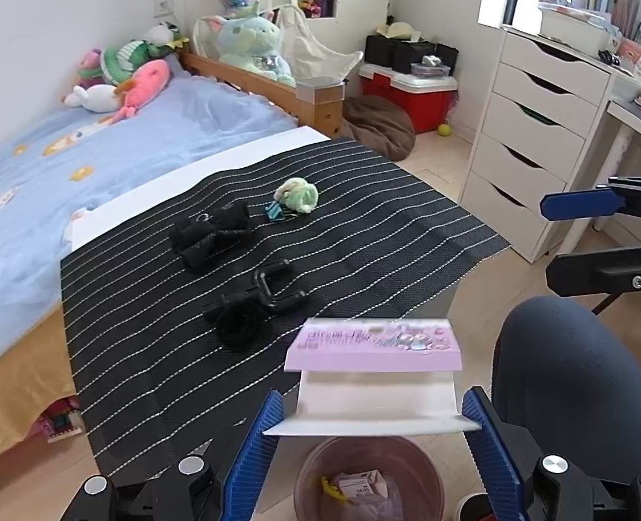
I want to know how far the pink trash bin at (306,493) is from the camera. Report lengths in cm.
About 43.2 cm.
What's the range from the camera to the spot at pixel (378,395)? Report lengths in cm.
Maybe 11.2 cm.
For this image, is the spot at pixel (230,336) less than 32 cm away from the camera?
yes
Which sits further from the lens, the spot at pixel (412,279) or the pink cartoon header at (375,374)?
I'd go with the spot at pixel (412,279).
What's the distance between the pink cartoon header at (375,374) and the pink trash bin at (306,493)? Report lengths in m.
Best guess: 0.435 m.
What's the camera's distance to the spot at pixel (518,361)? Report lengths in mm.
About 286 mm from the camera.
